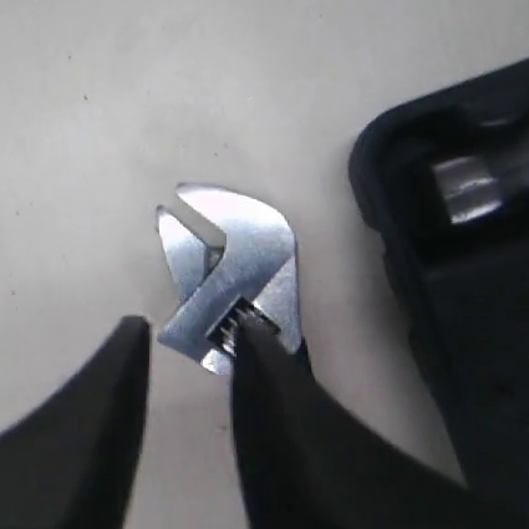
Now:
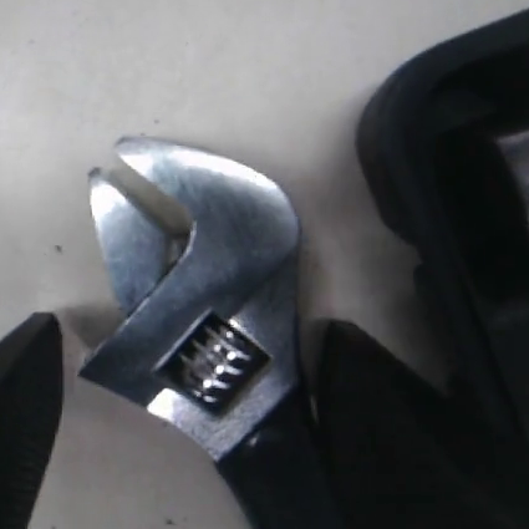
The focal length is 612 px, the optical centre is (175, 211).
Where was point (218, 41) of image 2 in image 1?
[243, 102]
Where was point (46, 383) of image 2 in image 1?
on the gripper
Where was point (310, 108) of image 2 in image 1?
[302, 145]
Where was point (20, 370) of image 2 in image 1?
on the gripper
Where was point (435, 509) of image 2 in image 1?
on the gripper
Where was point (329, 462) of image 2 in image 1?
on the gripper
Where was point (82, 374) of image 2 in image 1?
on the gripper
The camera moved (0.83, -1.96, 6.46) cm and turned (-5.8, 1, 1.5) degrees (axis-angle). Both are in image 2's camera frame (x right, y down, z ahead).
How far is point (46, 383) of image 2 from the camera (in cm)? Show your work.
Match in image 1: it moves with the camera, so can't triangulate
Estimated depth: about 8.8 cm
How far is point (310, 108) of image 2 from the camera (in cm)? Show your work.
Match in image 1: (302, 145)
Lens distortion: small
Corrected for the turn = (302, 145) rotated by (5.8, -1, -1.5) degrees = (290, 79)
Disparity in y = 79 - 108 = -29 px
Pixels from centre = 79 - 211 = -132 px
Depth = (focal length * move down - pixels from centre * move ahead) / disparity = (612 * (-1.96) - (-132) * 6.46) / (-29) = (-1199.52 - (-852.72)) / (-29) = -346.8 / (-29) = 12.0 cm
